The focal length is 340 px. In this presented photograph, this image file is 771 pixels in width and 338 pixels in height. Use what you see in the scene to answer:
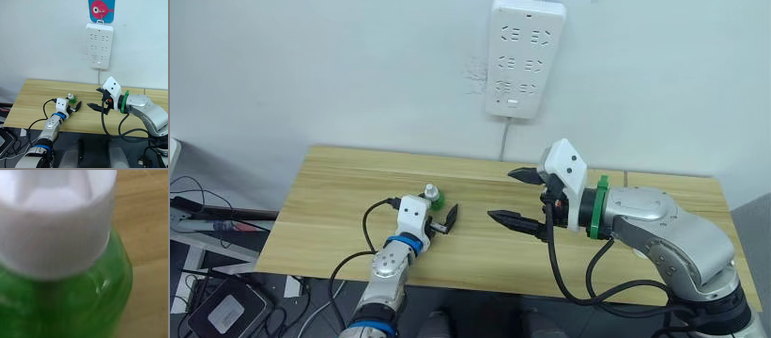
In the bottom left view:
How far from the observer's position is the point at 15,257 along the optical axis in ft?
0.235

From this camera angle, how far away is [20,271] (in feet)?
0.240

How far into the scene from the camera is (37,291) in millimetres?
72

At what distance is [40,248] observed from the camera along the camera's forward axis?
66mm

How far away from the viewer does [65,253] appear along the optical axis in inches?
2.61

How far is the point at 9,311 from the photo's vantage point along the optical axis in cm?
7.4

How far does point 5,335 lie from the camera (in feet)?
0.258

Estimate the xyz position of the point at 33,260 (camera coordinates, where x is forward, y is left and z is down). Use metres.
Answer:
(0.069, 0.010, 0.001)

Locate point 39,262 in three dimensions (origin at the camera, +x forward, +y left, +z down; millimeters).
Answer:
(68, 9, 2)

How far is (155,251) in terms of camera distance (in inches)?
4.85

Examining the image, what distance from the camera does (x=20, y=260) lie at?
7.1 cm
